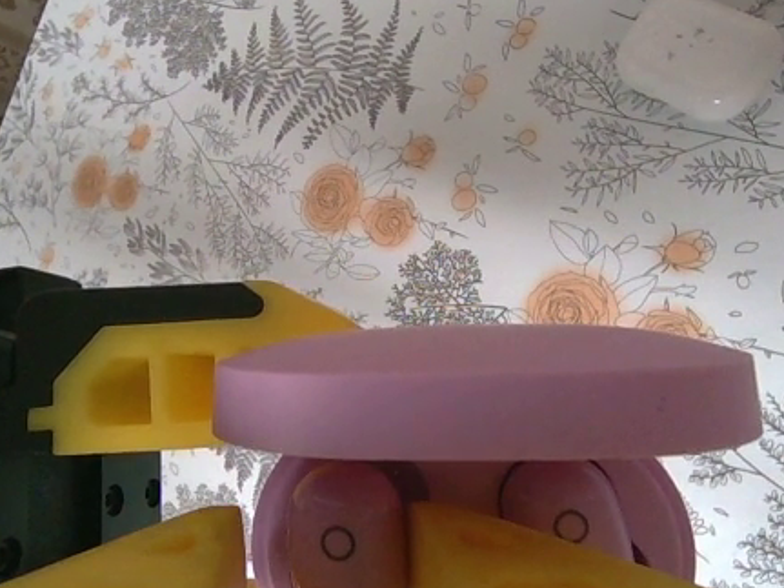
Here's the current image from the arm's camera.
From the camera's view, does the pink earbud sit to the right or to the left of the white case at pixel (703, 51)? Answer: Left
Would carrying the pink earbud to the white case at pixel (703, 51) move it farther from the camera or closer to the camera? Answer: Farther
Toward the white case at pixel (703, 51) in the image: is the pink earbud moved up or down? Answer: Up
